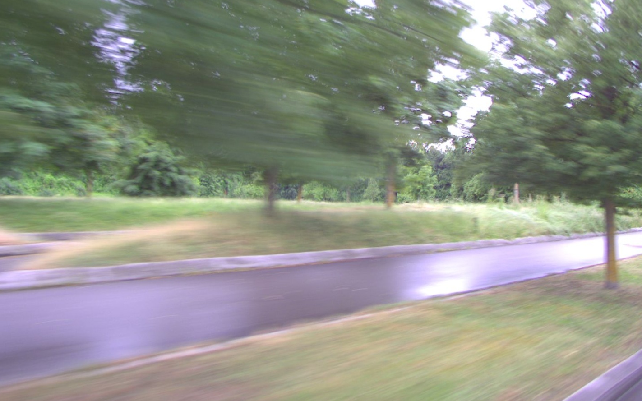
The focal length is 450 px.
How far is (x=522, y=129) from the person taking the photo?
689 centimetres

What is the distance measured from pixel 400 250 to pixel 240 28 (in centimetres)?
1044

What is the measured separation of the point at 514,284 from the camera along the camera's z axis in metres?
7.65

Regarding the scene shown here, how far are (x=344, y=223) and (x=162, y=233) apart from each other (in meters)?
5.00

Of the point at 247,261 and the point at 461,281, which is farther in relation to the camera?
the point at 247,261

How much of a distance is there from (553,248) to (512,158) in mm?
7996

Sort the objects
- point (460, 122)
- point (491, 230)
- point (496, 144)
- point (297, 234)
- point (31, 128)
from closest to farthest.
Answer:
point (31, 128) < point (496, 144) < point (460, 122) < point (297, 234) < point (491, 230)

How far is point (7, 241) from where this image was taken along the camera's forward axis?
10.4m

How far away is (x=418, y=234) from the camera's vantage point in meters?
12.8

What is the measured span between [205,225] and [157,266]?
2.00m

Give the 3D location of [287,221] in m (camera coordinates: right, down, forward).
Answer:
(-0.83, 0.50, 11.11)

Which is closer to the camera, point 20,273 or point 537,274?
point 20,273

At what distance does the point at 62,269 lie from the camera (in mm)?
6786

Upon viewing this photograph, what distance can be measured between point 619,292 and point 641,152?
6.74ft

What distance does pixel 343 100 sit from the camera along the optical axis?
270 centimetres

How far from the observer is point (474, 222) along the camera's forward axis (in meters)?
15.0

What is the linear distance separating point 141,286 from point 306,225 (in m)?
4.94

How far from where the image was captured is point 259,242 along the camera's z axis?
9.44m

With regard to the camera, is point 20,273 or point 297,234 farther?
point 297,234

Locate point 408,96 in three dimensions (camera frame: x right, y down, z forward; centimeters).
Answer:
(60, -68, 307)

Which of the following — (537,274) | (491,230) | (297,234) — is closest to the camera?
(537,274)

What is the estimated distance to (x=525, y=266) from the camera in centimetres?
992

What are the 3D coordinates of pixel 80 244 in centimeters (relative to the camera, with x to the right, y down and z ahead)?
(-403, 71, 761)
